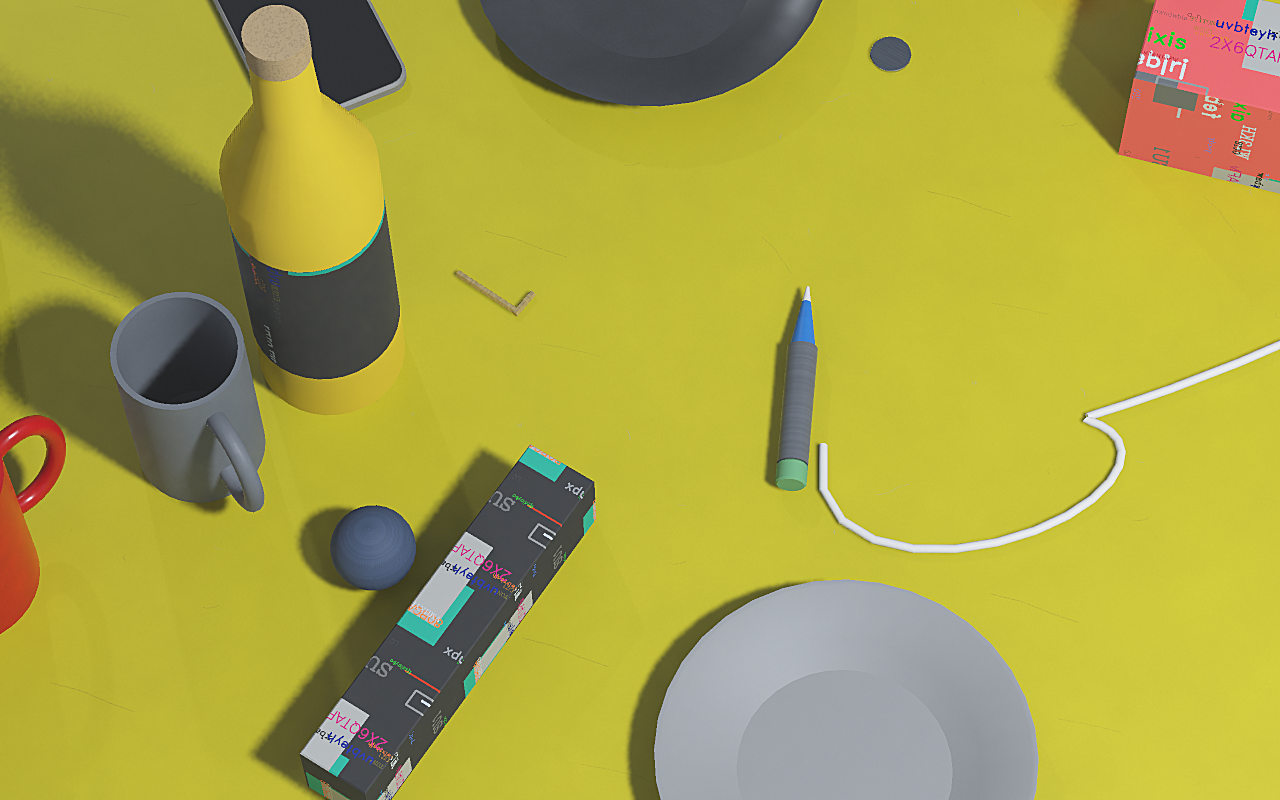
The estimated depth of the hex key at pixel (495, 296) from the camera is 1.92 meters.
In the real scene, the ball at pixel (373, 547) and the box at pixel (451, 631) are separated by 0.06 meters, point to point.
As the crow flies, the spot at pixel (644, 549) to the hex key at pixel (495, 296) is 0.16 meters.
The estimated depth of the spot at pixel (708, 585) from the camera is 1.85 meters.
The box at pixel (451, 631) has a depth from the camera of 1.79 meters.
